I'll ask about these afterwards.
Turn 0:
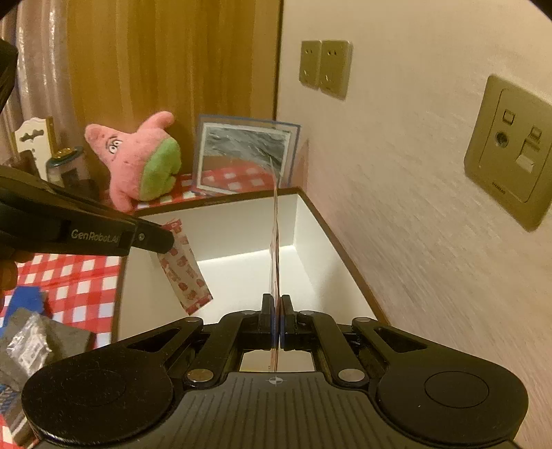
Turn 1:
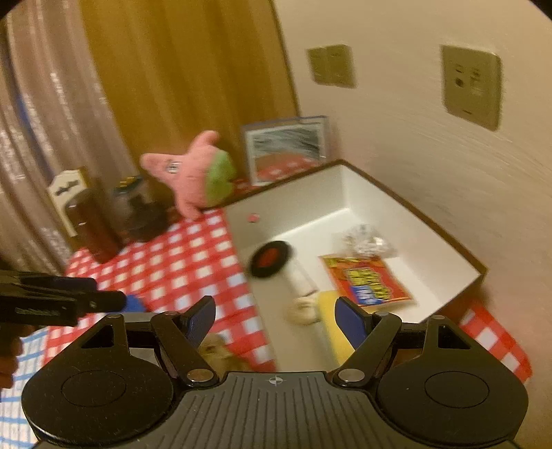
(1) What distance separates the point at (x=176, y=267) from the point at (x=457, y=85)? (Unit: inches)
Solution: 23.0
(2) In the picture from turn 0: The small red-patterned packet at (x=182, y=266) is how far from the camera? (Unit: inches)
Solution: 8.4
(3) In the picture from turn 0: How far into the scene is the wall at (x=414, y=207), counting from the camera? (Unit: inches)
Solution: 9.4
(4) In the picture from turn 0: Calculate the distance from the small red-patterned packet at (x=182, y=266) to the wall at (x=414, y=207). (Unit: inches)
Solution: 9.2
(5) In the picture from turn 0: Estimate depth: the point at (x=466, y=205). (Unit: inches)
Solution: 6.8
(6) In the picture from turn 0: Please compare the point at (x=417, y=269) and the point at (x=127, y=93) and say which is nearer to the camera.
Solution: point at (x=417, y=269)
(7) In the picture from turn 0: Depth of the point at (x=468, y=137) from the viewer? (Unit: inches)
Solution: 6.1
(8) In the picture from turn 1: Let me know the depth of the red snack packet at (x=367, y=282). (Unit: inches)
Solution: 13.6
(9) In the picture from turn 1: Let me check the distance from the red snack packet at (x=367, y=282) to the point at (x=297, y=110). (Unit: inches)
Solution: 22.7
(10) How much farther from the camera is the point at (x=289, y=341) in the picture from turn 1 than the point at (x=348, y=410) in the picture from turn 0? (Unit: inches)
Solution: 11.7
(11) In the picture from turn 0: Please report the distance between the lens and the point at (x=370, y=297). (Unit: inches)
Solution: 9.1
